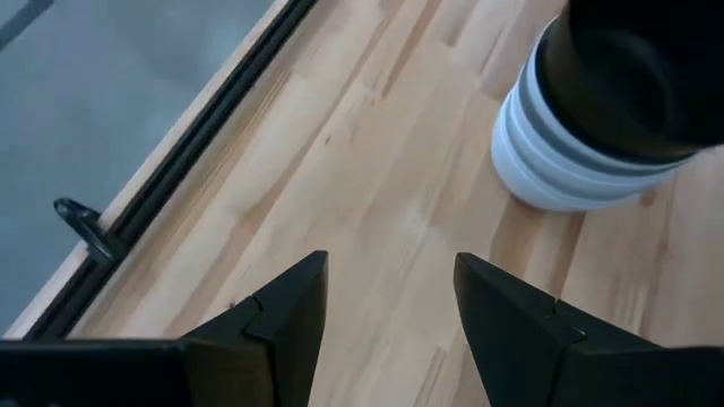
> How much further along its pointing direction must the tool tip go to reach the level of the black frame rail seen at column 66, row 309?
The black frame rail seen at column 66, row 309: 17.0 centimeters.
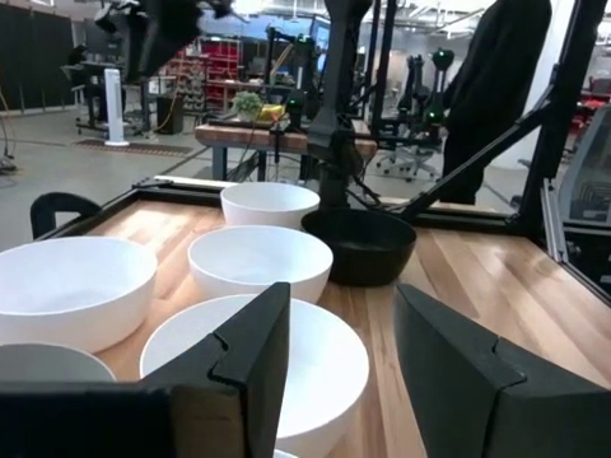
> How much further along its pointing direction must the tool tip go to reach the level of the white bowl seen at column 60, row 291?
The white bowl seen at column 60, row 291: 29.7 centimeters.
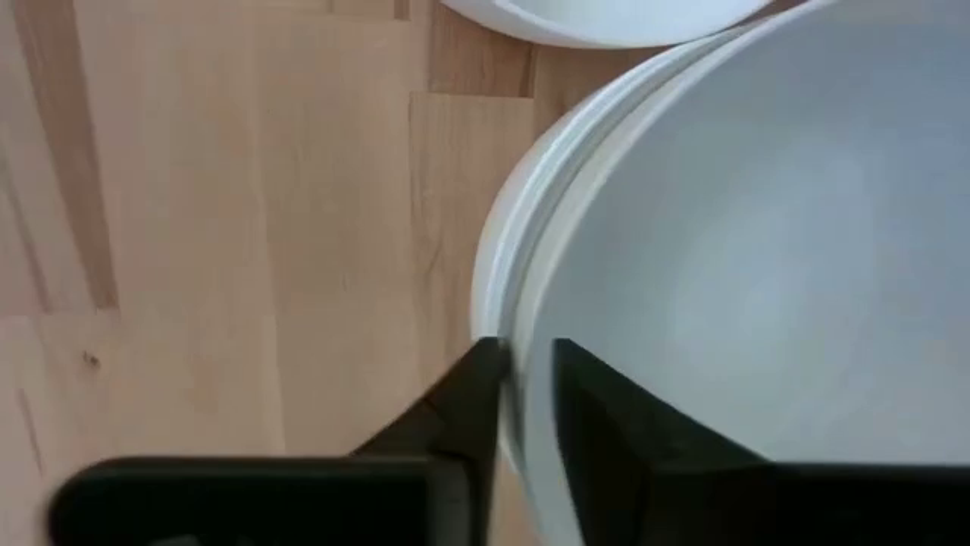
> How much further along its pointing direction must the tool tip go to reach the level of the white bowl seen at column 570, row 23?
The white bowl seen at column 570, row 23: 8.3 centimeters.
